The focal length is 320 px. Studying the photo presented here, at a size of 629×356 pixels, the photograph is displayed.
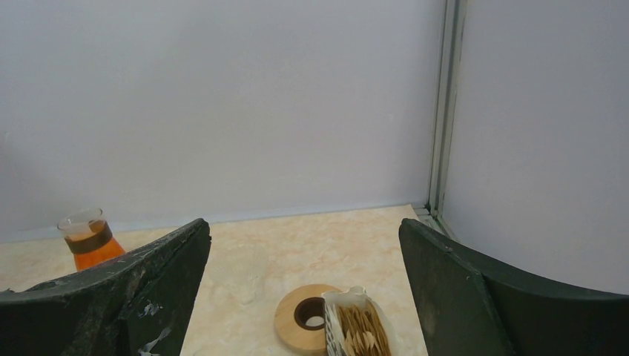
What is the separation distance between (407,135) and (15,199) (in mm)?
932

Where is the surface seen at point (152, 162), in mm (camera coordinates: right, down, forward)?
(-369, -41, 726)

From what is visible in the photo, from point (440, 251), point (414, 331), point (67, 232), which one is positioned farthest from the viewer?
point (67, 232)

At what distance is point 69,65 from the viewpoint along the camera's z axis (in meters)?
0.63

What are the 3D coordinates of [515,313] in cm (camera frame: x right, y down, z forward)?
(4.3, 2.8, 6.8)

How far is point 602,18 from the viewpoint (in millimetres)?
329

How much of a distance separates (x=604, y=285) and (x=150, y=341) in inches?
17.98

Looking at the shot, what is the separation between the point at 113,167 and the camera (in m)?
0.73

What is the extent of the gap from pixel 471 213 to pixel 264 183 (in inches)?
17.88

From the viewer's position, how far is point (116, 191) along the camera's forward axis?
2.480ft

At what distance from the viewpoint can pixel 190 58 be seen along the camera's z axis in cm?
63.5

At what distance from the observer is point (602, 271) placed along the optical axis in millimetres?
352

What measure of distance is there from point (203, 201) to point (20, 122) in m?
0.41

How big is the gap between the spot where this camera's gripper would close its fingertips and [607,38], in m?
0.39

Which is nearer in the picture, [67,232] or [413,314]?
[413,314]

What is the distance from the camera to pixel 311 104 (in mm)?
688

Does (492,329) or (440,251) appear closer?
(492,329)

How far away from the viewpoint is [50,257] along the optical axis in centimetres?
70.2

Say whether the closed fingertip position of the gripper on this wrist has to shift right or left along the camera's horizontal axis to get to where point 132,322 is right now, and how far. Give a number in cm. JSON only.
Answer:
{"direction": "left", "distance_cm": 4.3}

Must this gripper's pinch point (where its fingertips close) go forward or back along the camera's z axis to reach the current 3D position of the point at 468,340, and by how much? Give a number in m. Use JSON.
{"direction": "back", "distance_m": 0.062}

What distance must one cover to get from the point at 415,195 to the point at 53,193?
2.856ft

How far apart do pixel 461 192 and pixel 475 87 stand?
0.710 feet

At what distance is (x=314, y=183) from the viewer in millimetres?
770

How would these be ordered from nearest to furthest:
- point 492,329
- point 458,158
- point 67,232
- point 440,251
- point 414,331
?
point 492,329, point 440,251, point 414,331, point 67,232, point 458,158

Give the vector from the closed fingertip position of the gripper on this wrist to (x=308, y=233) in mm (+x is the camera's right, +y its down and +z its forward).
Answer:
(-9, 96, 551)

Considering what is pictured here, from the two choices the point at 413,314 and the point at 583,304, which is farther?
the point at 413,314

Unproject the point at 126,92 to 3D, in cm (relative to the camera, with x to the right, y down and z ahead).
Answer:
(-38.9, -18.2, 65.7)
